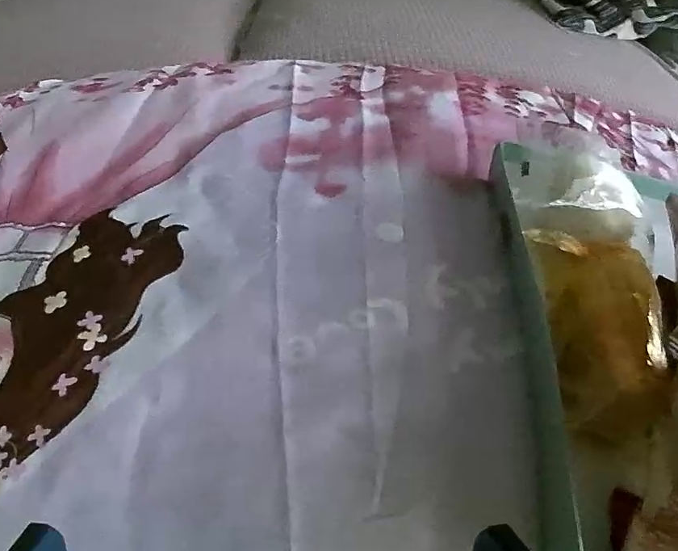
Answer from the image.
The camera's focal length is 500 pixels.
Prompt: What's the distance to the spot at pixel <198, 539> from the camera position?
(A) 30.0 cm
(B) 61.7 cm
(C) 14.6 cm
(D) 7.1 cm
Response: C

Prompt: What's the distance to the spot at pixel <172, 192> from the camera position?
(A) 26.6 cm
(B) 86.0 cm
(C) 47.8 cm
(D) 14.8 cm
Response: A

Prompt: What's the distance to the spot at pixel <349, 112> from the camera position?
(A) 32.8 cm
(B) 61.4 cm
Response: A

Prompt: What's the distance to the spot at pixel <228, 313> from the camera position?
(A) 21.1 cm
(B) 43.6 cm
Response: A

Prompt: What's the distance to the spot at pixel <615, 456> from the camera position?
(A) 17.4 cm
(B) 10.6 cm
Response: A

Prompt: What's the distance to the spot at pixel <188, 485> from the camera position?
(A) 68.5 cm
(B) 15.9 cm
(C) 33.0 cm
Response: B

